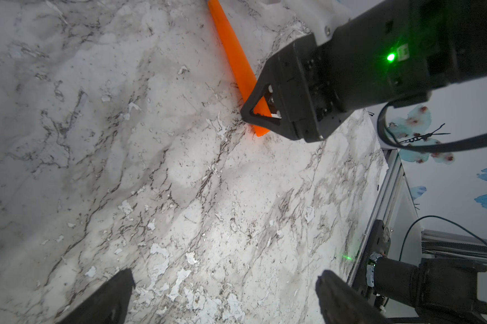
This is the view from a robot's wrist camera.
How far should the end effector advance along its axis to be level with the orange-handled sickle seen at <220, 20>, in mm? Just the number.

197

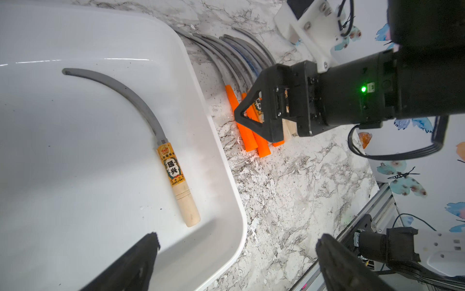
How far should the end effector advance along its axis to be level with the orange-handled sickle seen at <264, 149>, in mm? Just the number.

254

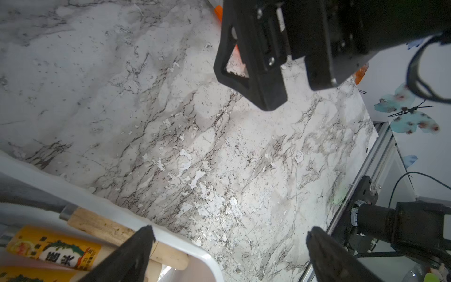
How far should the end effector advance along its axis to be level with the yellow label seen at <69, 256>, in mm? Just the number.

23

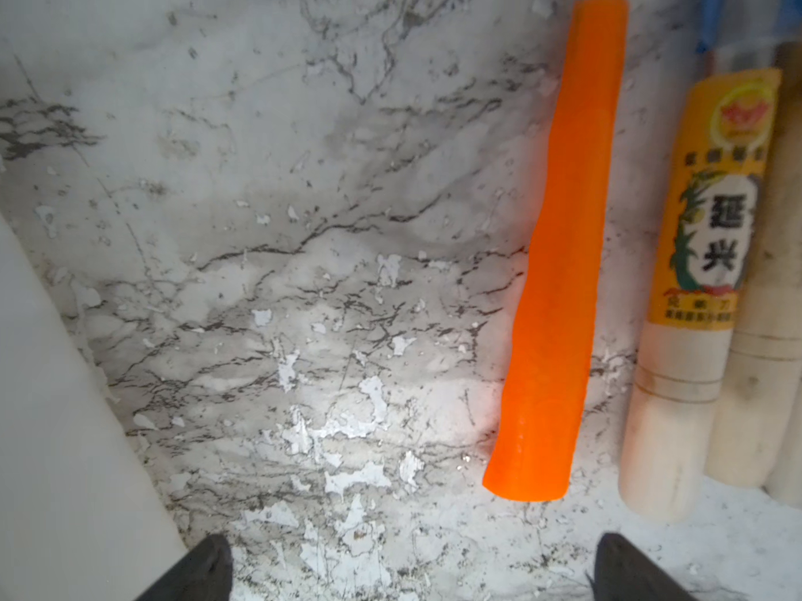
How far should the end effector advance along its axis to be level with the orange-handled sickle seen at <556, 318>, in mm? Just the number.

49

